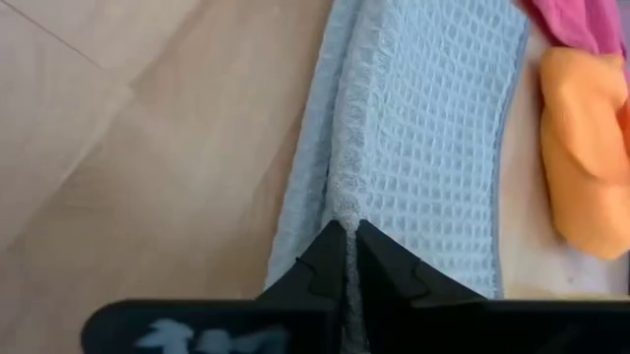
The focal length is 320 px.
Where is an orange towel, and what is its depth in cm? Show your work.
Pixel: (585, 124)
Opposite edges: (585, 52), (585, 252)
Apparent size = 252 − 52 = 200 px
Physical size ≈ 15.8 cm
Depth = focal length × physical size / apparent size = 320 × 15.8 / 200 = 25.3 cm
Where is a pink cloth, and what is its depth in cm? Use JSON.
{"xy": [583, 21], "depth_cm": 30.9}
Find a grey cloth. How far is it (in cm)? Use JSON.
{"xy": [431, 59], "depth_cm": 16.9}
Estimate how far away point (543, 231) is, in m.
0.246
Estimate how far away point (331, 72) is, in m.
0.131
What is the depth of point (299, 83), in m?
0.126
